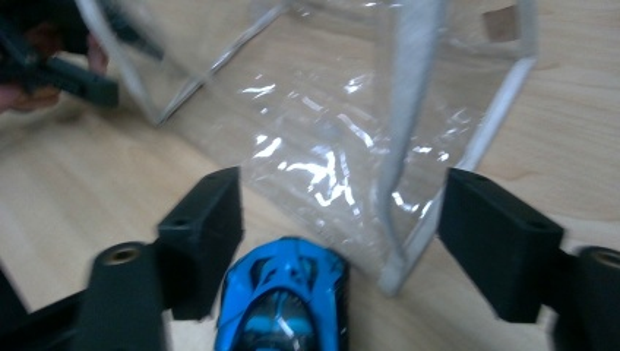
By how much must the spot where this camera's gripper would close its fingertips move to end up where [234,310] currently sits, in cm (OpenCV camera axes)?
(-4.7, 6.3, 5.1)

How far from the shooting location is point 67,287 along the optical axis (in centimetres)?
21.9

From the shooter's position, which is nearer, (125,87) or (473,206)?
(473,206)

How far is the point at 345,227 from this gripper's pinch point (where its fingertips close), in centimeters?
9.2

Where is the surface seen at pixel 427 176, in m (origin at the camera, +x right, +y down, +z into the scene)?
(0.077, 0.001, 0.206)

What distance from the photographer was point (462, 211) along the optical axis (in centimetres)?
8.9

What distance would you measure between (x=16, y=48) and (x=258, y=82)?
164 mm

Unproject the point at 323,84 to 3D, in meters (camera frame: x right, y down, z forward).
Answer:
(0.012, -0.077, 0.271)

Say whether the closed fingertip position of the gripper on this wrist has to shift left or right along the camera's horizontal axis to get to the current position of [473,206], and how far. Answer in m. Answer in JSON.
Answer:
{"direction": "right", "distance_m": 0.035}

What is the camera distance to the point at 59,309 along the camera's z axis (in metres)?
0.061

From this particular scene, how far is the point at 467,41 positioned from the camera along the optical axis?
26.2 cm

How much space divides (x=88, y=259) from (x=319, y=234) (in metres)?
0.170

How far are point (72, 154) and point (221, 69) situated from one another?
6.26 inches

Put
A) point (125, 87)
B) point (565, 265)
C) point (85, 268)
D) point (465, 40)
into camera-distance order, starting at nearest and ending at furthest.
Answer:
point (565, 265) → point (85, 268) → point (465, 40) → point (125, 87)

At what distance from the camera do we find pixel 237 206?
95 mm

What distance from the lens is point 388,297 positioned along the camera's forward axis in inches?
6.83

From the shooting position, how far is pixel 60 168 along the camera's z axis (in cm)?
28.5

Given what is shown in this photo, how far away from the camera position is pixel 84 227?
0.244 metres

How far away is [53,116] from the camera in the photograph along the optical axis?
0.332m

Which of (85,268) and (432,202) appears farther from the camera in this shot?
(85,268)

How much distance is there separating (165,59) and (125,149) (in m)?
0.121

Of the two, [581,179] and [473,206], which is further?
[581,179]

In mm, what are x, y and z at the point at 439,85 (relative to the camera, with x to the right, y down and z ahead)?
(100, -69, 243)

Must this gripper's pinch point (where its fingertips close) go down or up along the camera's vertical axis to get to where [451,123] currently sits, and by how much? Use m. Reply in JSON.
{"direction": "up", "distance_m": 0.043}

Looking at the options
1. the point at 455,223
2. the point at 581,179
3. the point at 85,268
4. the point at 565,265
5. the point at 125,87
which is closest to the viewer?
the point at 565,265

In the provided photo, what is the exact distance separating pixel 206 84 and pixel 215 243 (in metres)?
0.261

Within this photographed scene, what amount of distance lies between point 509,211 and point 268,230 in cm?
15.8
